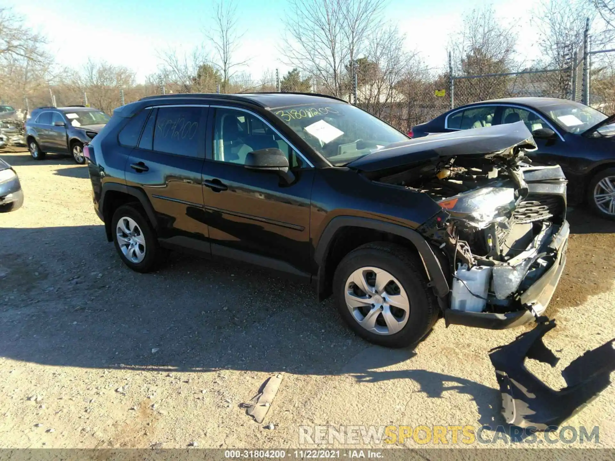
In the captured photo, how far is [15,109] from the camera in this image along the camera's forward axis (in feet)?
84.4

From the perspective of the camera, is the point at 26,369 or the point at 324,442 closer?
the point at 324,442

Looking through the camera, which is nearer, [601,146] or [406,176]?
[406,176]

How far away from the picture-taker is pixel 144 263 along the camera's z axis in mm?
4953

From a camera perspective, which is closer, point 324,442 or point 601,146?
point 324,442

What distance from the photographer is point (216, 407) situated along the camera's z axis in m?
2.88

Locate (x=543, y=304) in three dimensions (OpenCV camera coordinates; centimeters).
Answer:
(162, 51, 305)

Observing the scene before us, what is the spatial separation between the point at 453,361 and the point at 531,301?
2.24ft

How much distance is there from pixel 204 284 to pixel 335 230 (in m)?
1.98

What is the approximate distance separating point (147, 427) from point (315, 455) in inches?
41.8

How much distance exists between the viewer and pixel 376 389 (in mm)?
2963

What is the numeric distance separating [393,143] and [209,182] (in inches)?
69.2

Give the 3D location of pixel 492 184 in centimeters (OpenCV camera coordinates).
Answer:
(141, -35, 340)

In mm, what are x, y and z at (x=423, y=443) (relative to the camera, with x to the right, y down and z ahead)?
(657, 1204, 2516)

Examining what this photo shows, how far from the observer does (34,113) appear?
15.1m

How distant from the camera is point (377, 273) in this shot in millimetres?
3230

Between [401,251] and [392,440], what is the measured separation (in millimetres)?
1229

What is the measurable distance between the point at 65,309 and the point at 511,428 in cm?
391

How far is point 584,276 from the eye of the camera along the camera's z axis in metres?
4.45

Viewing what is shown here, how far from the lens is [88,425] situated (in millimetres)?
2768

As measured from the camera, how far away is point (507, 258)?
3.24 meters

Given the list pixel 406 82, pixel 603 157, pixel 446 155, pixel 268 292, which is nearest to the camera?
pixel 446 155

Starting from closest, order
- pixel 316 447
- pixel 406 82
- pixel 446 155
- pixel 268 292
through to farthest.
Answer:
pixel 316 447 < pixel 446 155 < pixel 268 292 < pixel 406 82
